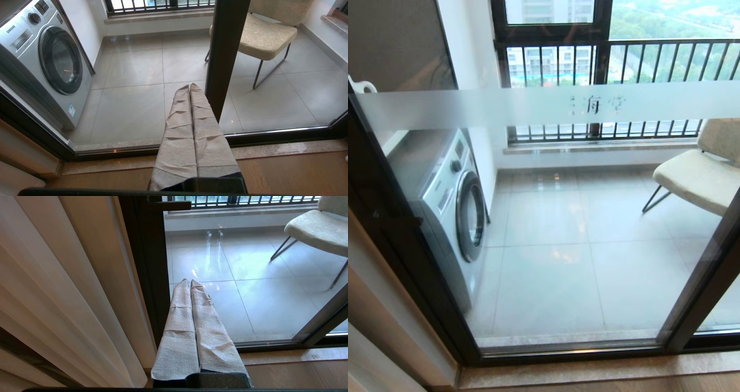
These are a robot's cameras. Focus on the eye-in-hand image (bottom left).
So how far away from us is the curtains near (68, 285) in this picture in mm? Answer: 386
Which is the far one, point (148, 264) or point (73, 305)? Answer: point (148, 264)
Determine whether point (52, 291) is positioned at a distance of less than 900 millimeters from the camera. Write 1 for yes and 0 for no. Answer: 1
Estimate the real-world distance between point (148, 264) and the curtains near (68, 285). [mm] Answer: 243
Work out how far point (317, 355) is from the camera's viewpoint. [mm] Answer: 1130
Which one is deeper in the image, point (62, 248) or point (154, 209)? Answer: point (154, 209)
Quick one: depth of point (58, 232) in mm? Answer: 330
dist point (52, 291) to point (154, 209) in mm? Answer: 289
